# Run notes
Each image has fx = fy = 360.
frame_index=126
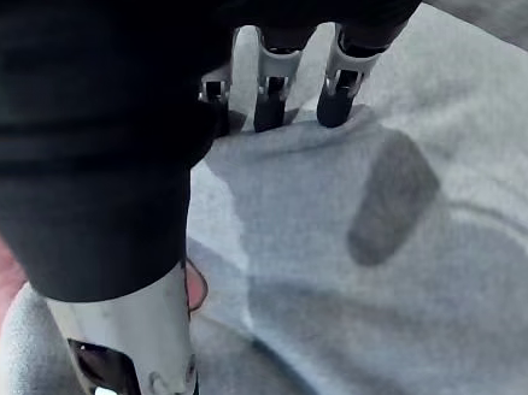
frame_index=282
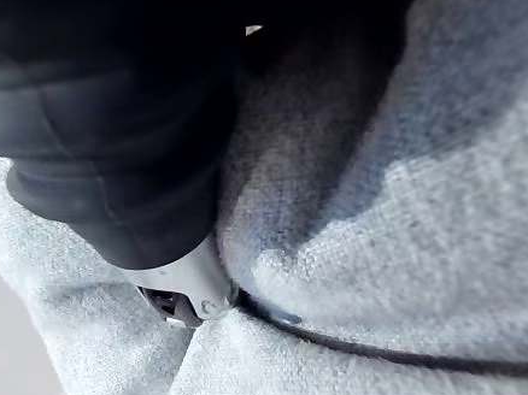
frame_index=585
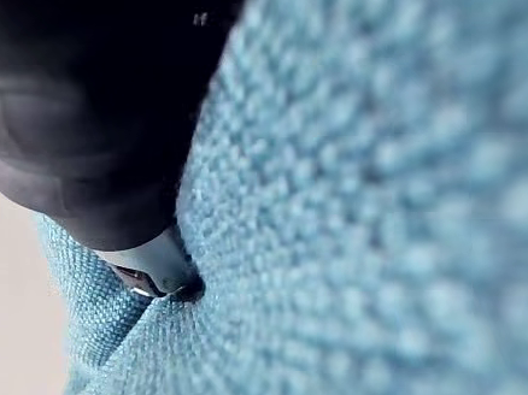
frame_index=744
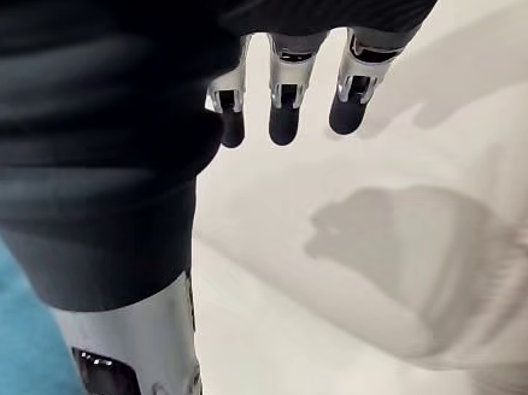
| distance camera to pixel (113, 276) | 0.062 meters. |
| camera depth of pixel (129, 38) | 0.042 meters. |
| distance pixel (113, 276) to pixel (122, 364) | 0.022 meters. |
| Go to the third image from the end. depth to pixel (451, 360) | 0.072 meters. |
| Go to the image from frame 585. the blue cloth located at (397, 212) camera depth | 0.033 meters. |
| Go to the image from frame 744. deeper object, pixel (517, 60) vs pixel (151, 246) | Pixel (517, 60). |
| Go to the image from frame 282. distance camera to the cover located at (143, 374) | 0.117 meters. |
